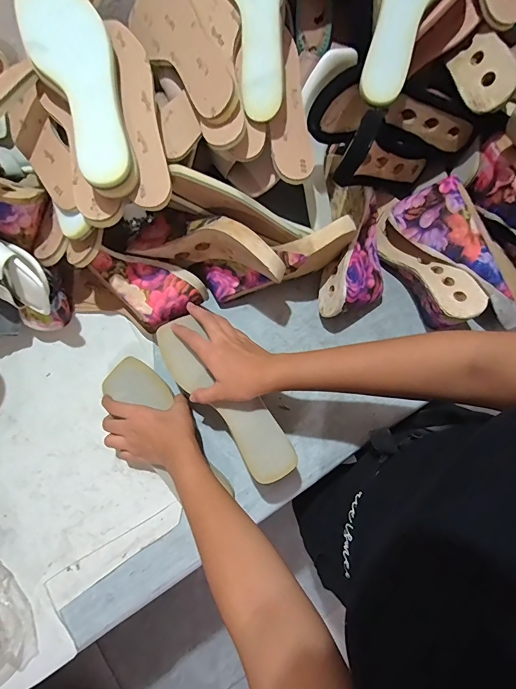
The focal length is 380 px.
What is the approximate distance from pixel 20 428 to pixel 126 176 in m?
0.381

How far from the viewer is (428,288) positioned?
0.512 metres

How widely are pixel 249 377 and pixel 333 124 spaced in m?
0.342

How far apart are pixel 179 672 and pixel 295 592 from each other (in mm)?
1204

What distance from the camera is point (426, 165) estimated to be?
58.1cm

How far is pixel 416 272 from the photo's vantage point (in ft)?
1.759

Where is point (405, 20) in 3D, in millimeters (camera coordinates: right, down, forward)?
(170, -361, 470)

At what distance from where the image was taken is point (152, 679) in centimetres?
110.6

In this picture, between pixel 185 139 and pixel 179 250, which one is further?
pixel 179 250

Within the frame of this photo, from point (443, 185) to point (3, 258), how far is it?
0.544 meters

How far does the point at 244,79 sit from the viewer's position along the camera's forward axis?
1.575 feet

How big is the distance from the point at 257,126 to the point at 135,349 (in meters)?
0.333

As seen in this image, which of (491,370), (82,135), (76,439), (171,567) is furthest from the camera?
(76,439)

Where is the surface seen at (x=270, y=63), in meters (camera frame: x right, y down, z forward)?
(0.016, -0.309, 0.468)

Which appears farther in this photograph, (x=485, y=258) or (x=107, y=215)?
(x=485, y=258)

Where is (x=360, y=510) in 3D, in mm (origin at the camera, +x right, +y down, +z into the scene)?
(109, 178, 383)

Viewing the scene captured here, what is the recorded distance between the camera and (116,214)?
45.8 centimetres

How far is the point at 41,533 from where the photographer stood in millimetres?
509

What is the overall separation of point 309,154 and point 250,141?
3.03 inches

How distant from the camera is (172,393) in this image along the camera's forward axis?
0.542m

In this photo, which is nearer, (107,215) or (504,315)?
(107,215)

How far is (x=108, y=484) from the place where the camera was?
0.523 m

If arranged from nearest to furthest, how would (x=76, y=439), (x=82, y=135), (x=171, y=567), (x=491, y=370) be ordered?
(x=491, y=370)
(x=82, y=135)
(x=171, y=567)
(x=76, y=439)
